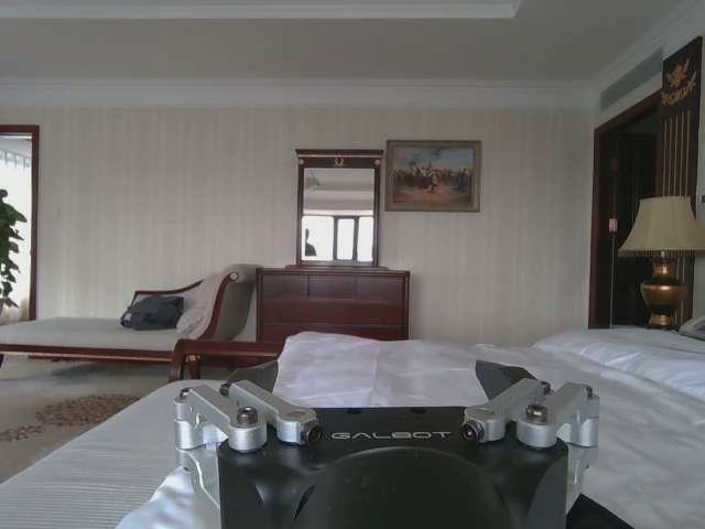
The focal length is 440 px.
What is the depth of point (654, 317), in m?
2.40
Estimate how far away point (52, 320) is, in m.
3.52
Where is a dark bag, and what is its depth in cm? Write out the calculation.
Location: (152, 313)
Opposite edges: (123, 314), (181, 311)
Size in the image = √((181 − 123)² + (314 − 311)²) = 58 px
Actual size ≈ 44.8 cm
Distance from the camera = focal length × actual size ÷ size in the image = 440 × 44.8 ÷ 58 = 339.9 cm
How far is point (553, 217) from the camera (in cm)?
367.4
